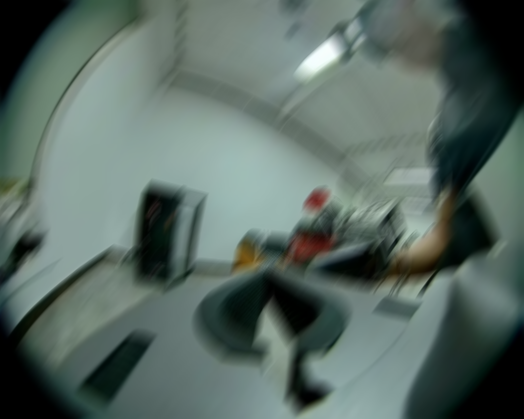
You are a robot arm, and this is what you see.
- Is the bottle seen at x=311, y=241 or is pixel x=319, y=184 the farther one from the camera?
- Pixel x=319, y=184.
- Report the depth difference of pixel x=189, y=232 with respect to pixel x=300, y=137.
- Approximately -0.77 m.
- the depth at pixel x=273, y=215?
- Approximately 2.03 m.
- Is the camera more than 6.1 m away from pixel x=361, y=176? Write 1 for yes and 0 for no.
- 0
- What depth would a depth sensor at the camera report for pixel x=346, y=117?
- Approximately 1.51 m.
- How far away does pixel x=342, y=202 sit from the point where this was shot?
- Approximately 2.99 m.
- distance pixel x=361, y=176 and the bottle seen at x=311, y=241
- Approximately 4.17 m.
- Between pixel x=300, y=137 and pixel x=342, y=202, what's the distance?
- Approximately 2.04 m.
